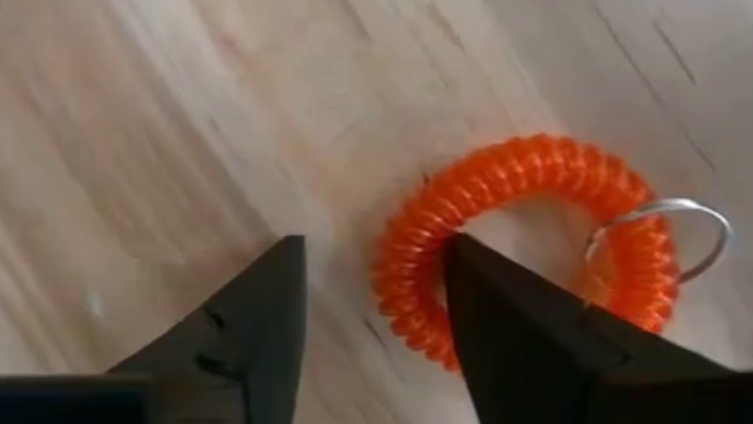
In a mirror-image copy of this photo, is the coil at (408, 279) to the left or right of the orange spring keychain at (528, 247)?

Right

If I nudge the orange spring keychain at (528, 247) away from the coil at (408, 279), which way does it travel in the photo, left or right?

Right

